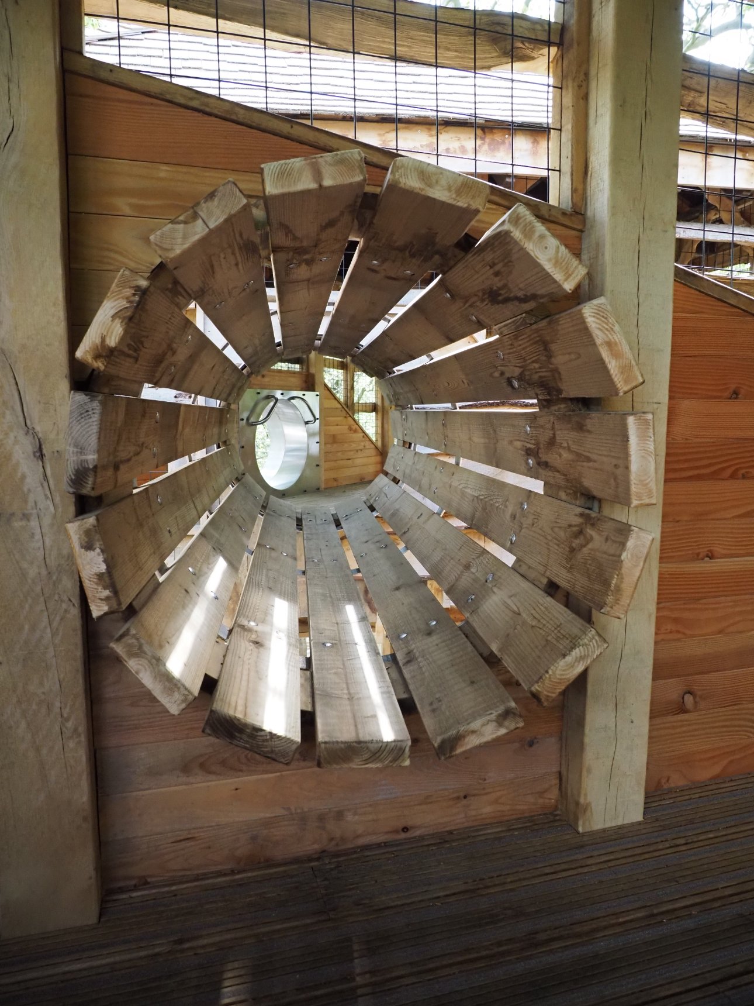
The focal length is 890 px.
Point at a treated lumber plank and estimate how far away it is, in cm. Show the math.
Position in the image: (547, 445)
Opposite edges: (392, 421), (653, 464)
Size in the image = sqrt((653 - 392)^2 + (464 - 421)^2) = 265 px
True size ≈ 45.9 cm
Depth = focal length * true size / size in the image = 890 * 45.9 / 265 = 154.2 cm
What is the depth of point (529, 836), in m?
1.826
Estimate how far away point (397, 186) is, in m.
1.282
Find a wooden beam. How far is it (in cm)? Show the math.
Position in the image: (297, 132)
Opposite edges: (68, 59), (582, 228)
Size in the image = sqrt((582 - 68)^2 + (228 - 59)^2) = 541 px
True size ≈ 98.3 cm
Depth = focal length * true size / size in the image = 890 * 98.3 / 541 = 161.7 cm
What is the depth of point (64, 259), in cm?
151.7
